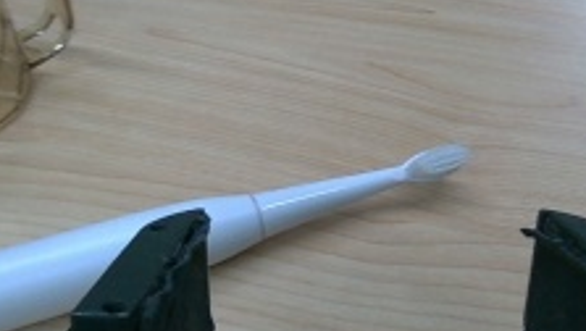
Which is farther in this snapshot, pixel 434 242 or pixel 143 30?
pixel 143 30

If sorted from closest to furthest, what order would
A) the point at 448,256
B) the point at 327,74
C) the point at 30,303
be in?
the point at 30,303
the point at 448,256
the point at 327,74

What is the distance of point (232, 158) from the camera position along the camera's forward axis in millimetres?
235

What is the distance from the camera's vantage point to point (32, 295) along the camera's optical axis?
174 millimetres

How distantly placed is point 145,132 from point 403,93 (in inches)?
4.56

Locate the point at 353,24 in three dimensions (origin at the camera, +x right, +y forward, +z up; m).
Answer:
(0.032, 0.305, 0.073)

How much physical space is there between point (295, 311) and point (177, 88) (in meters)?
0.13

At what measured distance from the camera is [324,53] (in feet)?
0.94

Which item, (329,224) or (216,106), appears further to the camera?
(216,106)

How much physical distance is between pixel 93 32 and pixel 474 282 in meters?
0.23

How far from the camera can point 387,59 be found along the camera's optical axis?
28.3cm

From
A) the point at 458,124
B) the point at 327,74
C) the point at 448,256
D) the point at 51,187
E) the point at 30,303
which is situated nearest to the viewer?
the point at 30,303

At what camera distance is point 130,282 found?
0.244 feet

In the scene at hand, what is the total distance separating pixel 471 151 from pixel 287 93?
8.6cm

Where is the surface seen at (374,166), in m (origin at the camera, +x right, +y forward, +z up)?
(0.033, 0.230, -0.001)

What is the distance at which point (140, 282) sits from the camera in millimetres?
74

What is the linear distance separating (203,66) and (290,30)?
5.3cm

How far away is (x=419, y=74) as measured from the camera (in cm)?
27.3

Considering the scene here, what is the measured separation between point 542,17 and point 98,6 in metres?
0.24

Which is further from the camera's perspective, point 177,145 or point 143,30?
point 143,30

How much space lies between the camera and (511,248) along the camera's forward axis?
0.20 meters

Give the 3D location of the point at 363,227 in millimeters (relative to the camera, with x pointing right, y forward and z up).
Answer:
(26, 207, -23)

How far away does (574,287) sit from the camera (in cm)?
8.3
